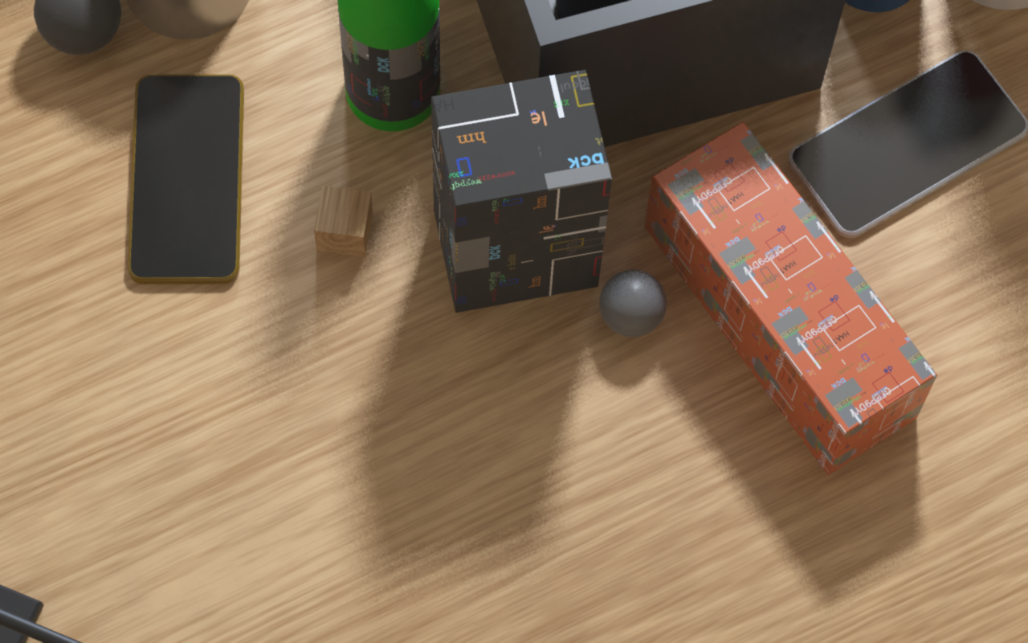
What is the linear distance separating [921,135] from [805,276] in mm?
174

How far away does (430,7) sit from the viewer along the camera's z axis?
5.360 ft

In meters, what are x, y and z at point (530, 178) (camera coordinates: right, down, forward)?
(0.010, -0.083, 1.562)

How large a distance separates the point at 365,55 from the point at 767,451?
35.2cm

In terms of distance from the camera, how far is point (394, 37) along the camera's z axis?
1634 millimetres

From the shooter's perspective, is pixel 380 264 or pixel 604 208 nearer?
pixel 604 208

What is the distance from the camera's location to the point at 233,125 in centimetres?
174.6

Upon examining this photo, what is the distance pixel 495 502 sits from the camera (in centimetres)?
166.3

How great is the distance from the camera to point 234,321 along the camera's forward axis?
5.592ft

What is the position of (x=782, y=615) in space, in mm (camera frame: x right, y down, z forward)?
(165, 180, 1640)

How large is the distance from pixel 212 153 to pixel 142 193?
5.2cm

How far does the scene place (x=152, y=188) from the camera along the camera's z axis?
5.671ft

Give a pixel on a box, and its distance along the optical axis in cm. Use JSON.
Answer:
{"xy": [520, 190], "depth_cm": 155.9}

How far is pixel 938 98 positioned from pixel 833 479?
274mm

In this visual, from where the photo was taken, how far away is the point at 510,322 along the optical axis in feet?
5.603

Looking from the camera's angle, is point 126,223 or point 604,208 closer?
point 604,208

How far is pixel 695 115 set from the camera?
1751 mm
